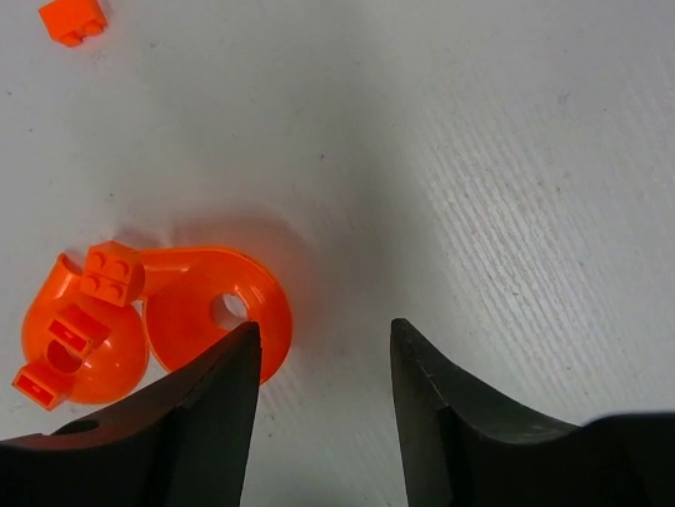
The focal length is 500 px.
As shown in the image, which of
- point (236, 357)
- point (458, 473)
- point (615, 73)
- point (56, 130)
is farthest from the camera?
point (56, 130)

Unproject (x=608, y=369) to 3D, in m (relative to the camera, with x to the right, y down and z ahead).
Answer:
(0.088, 0.038, 0.158)

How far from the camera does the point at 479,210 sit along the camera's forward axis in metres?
0.15

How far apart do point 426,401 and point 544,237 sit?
88 millimetres

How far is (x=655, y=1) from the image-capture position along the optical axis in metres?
0.14

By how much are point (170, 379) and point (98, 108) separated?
4.20 inches

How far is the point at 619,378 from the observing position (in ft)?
0.52

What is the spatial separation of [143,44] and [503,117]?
11.4 centimetres

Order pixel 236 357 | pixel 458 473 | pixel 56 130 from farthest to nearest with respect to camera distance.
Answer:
pixel 56 130 > pixel 236 357 > pixel 458 473

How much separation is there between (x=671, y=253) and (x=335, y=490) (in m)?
0.14

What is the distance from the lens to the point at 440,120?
0.15 meters

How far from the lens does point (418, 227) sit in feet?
0.52

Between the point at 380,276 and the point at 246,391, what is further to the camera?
the point at 380,276

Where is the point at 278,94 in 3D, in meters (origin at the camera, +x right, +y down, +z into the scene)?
(-0.018, -0.049, 0.155)

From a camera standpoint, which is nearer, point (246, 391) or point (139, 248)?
point (246, 391)

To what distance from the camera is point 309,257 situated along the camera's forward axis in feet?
0.53

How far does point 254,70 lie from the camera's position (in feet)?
0.51

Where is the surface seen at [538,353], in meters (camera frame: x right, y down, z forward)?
(0.066, 0.033, 0.160)

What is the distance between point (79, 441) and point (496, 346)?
13.0 cm

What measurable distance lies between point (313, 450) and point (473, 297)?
78 mm

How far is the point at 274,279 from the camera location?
151 mm

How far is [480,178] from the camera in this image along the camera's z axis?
0.501ft

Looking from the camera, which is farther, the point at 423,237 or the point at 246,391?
the point at 423,237
